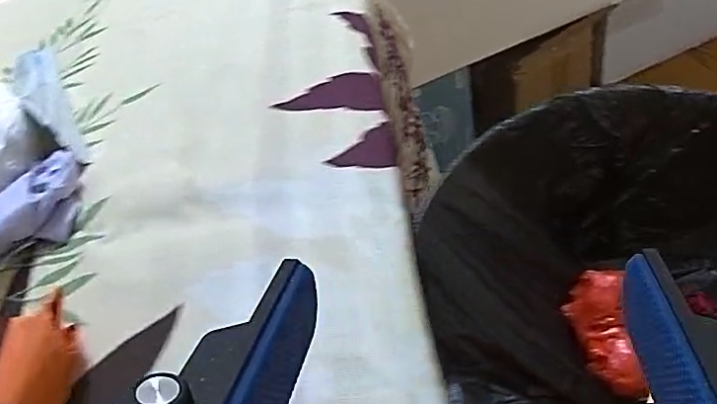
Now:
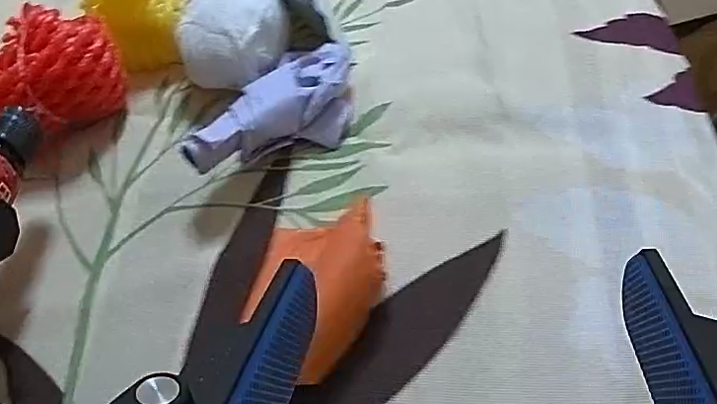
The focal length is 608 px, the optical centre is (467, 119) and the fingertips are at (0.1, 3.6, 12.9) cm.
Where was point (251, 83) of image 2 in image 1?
out of view
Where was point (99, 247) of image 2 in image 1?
out of view
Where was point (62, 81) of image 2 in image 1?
out of view
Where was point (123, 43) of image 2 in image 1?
out of view
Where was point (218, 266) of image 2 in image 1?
out of view
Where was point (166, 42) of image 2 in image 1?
out of view
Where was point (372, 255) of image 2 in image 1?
[61, 338]
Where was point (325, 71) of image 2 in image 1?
[52, 177]
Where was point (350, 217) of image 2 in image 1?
[45, 308]
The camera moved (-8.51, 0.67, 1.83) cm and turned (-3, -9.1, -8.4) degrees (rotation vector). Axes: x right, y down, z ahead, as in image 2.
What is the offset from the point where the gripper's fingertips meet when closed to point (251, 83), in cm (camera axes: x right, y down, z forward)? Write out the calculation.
In image 1: out of view, so can't triangulate
Depth ≈ 19.9 cm
Right of the camera ≈ -7.4 cm
Down from the camera ≈ -1.2 cm
From the fingertips = (right, down, depth) − fingertips = (-7.4, -1.2, 19.9) − (0.1, 3.6, 12.9) = (-7.5, -4.8, 7.0) cm
If I closed now, would that point be between the fingertips? no
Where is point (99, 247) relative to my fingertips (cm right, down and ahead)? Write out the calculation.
In image 1: out of view, so can't triangulate
Depth ≈ 17.4 cm
Right of the camera ≈ -12.4 cm
Down from the camera ≈ 4.3 cm
From the fingertips = (right, down, depth) − fingertips = (-12.4, 4.3, 17.4) − (0.1, 3.6, 12.9) = (-12.5, 0.7, 4.5) cm
If I closed now, would that point be between the fingertips? no
